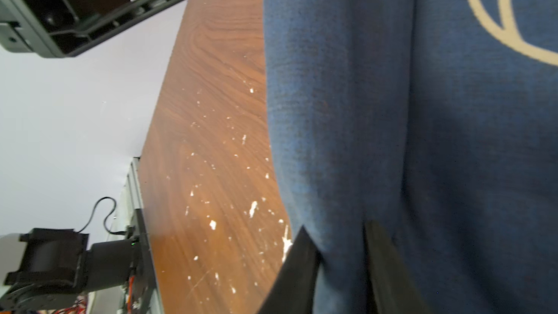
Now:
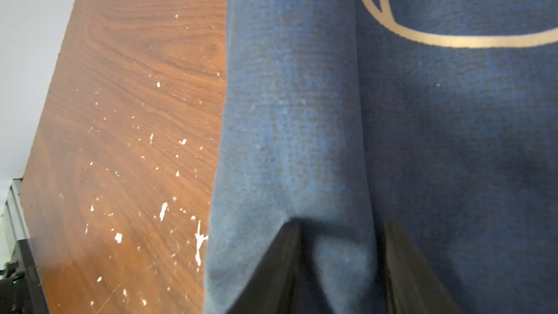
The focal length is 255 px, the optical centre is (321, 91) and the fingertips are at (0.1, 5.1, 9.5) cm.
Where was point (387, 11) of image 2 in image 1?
[511, 29]
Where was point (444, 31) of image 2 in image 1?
out of view
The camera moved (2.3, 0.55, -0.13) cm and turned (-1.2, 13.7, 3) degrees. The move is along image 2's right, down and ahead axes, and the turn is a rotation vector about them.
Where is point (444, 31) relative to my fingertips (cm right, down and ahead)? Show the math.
Match in image 1: out of view, so can't triangulate
Depth by eye: about 11.1 cm
Right of the camera: about 5.3 cm
Down from the camera: about -2.4 cm
From the fingertips = (right, down, depth) - fingertips = (5.3, -2.4, 11.1) - (0.1, 5.1, 9.5) = (5.2, -7.5, 1.6) cm
Between the fingers? no
